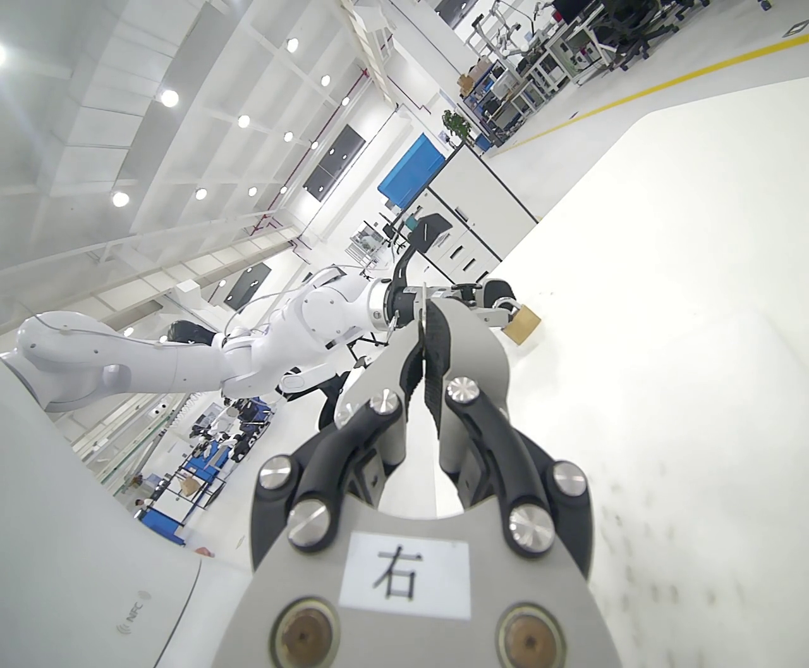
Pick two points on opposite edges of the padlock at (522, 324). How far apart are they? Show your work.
Actual size: about 4.5 cm
Opposite edges: (510, 339), (533, 312)
Apparent size = sqrt((533 - 510)^2 + (339 - 312)^2) = 35 px
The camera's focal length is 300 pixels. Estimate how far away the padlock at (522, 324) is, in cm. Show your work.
Depth = focal length * actual size / apparent size = 300 * 4.5 / 35 = 38.6 cm
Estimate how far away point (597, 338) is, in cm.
29.6
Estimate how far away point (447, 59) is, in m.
4.773
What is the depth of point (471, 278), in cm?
228.3
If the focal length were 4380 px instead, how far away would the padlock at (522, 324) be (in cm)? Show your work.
Depth = focal length * actual size / apparent size = 4380 * 4.5 / 35 = 563.1 cm
